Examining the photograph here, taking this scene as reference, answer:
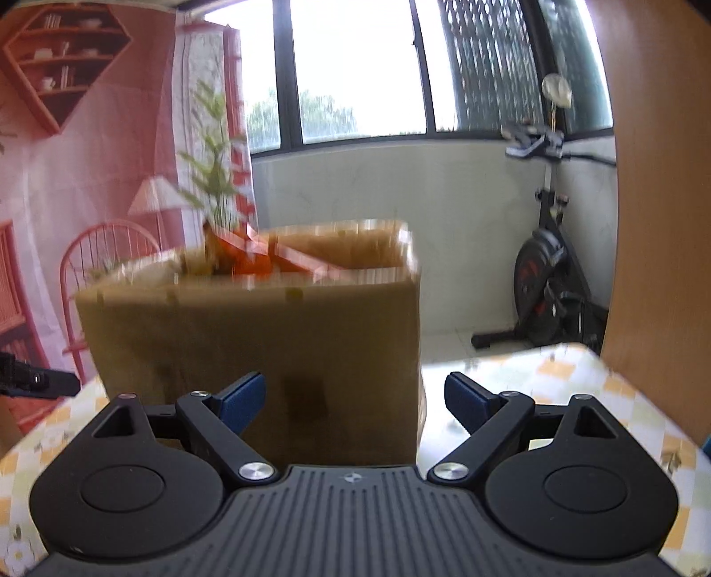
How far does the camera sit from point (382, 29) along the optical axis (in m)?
1.358

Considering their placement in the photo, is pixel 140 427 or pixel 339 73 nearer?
pixel 140 427

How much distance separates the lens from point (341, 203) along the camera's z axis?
152.8 cm

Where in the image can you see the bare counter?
(533, 368)

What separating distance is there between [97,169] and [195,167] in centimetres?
39.6

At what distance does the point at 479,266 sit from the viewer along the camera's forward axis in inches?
61.66

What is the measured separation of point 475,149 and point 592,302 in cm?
92.1

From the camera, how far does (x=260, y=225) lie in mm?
1584

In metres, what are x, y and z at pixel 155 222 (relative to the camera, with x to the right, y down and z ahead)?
(-0.671, -0.241, 0.962)

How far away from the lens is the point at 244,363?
20.0 centimetres

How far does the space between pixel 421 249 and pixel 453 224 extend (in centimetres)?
19.5

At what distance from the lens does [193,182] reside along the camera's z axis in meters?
1.073

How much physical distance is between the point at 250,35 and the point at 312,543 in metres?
2.098

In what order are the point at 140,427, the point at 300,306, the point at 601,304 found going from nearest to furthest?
the point at 140,427
the point at 300,306
the point at 601,304

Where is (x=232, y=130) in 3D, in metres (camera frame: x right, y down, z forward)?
(-0.501, -0.676, 1.194)

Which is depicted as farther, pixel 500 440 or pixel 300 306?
pixel 300 306

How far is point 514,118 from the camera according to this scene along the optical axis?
4.775 feet

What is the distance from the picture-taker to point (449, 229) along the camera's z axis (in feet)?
5.004
